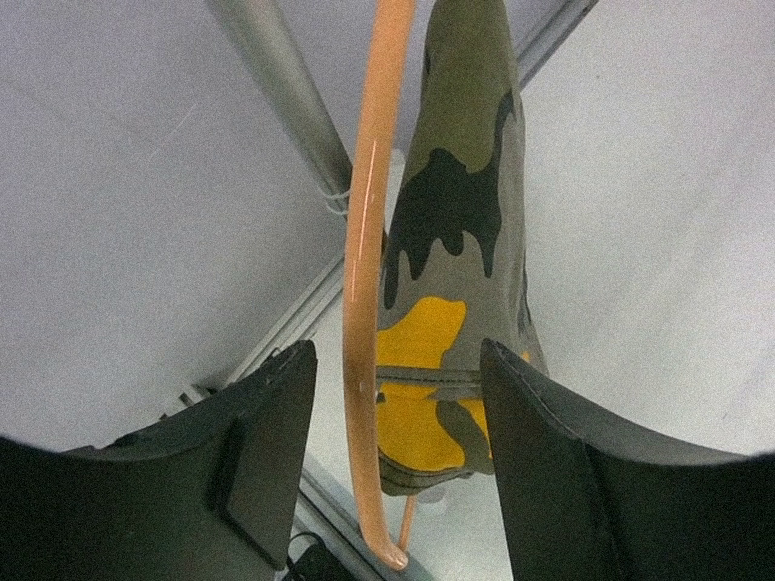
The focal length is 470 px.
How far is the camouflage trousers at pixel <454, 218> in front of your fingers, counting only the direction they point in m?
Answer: About 0.084 m.
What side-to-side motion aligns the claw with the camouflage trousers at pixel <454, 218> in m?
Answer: Right: 0.026 m.
